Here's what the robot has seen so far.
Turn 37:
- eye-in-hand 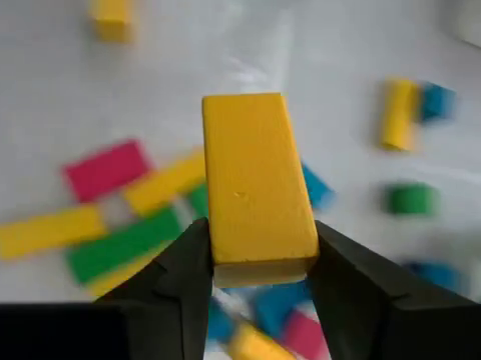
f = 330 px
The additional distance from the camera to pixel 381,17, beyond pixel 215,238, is 28.7cm.
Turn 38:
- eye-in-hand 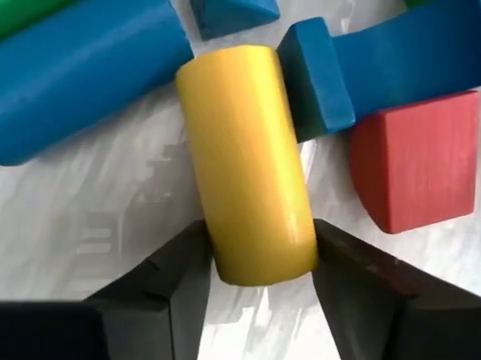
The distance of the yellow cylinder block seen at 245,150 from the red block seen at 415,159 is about 5.2cm.
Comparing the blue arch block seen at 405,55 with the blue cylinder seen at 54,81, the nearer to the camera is the blue cylinder.
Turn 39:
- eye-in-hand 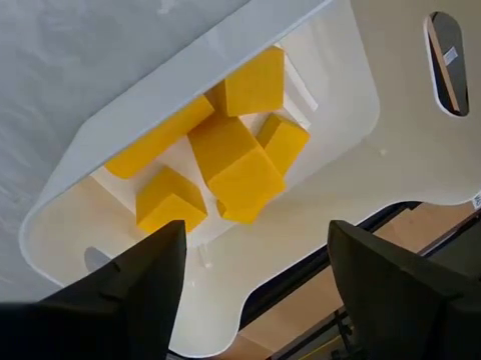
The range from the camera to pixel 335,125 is 22.7cm.
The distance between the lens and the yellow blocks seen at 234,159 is 15.3cm.
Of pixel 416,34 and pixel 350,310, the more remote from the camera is pixel 416,34.
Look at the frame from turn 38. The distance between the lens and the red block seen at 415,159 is 9.6cm.
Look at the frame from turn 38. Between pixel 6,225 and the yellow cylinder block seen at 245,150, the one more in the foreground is the yellow cylinder block seen at 245,150.
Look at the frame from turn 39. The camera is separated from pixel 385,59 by 19.3cm.
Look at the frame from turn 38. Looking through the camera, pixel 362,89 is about 10.2cm away.
